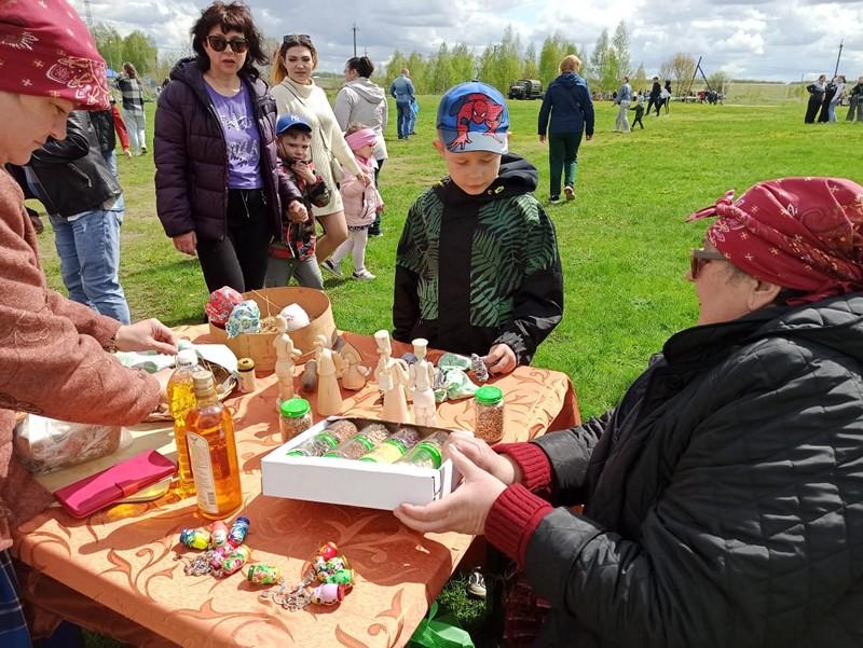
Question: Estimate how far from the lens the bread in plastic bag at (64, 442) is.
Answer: Depth: 48.5 in.

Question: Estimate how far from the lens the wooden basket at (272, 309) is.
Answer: Depth: 69.5 in.

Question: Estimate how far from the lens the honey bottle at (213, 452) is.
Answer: Depth: 44.4 in.

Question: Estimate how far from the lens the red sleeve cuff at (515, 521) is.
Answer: Depth: 41.6 in.

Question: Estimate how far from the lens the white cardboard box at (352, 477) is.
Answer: Depth: 44.3 in.

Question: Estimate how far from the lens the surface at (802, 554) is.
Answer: Depth: 35.3 in.

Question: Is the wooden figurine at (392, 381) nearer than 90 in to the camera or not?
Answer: yes

